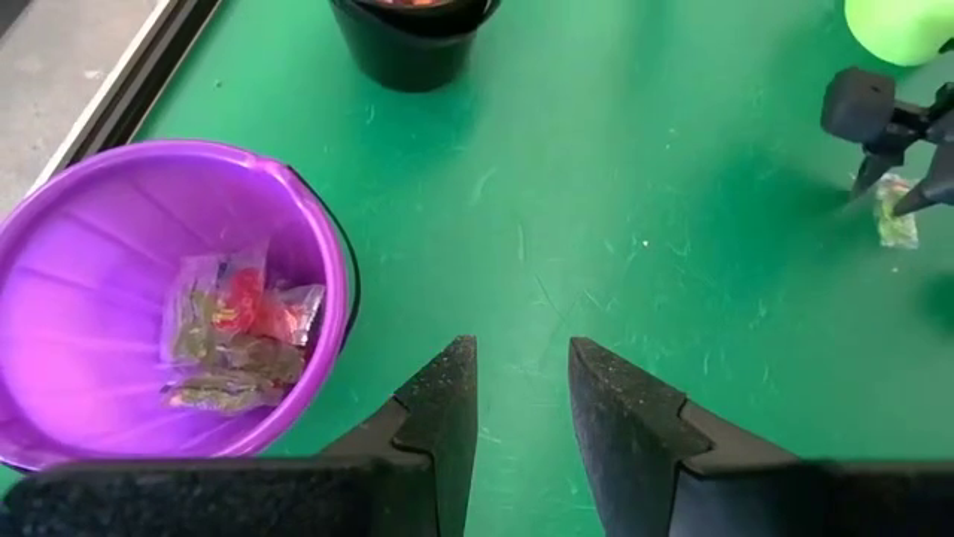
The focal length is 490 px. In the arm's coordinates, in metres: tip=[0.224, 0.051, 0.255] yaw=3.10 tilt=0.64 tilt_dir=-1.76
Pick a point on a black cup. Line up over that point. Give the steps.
Black cup: pixel (409, 52)
Spot straight below the gripper: (458, 396)
Error right in the picture ≈ -0.043 m
Error up in the picture ≈ 0.242 m
Picture right, in the arm's axes = (cos(yaw), sin(yaw)) = (cos(3.10), sin(3.10)) = (-0.999, 0.042)
Picture up, in the arm's axes = (-sin(yaw), cos(yaw)) = (-0.042, -0.999)
Move = error right × picture right + error up × picture up = -0.043 × (-0.999, 0.042) + 0.242 × (-0.042, -0.999) = (0.033, -0.244) m
Goal = tip + move = (0.224, 0.051) + (0.033, -0.244) = (0.257, -0.193) m
Length of the move = √(0.033² + (-0.244)²) = 0.246 m
Already lined up (within 0.02 m)? 0.246 ≥ 0.02, so no
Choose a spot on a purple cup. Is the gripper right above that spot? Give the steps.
Purple cup: pixel (157, 202)
Spot straight below the gripper: (458, 396)
Error right in the picture ≈ -0.177 m
Error up in the picture ≈ 0.103 m
Picture right, in the arm's axes = (cos(yaw), sin(yaw)) = (cos(3.10), sin(3.10)) = (-0.999, 0.042)
Picture up, in the arm's axes = (-sin(yaw), cos(yaw)) = (-0.042, -0.999)
Move = error right × picture right + error up × picture up = -0.177 × (-0.999, 0.042) + 0.103 × (-0.042, -0.999) = (0.172, -0.110) m
Goal = tip + move = (0.224, 0.051) + (0.172, -0.110) = (0.396, -0.059) m
Length of the move = √(0.172² + (-0.110)²) = 0.204 m
Lined up (within 0.02 m)? 0.204 ≥ 0.02, so no
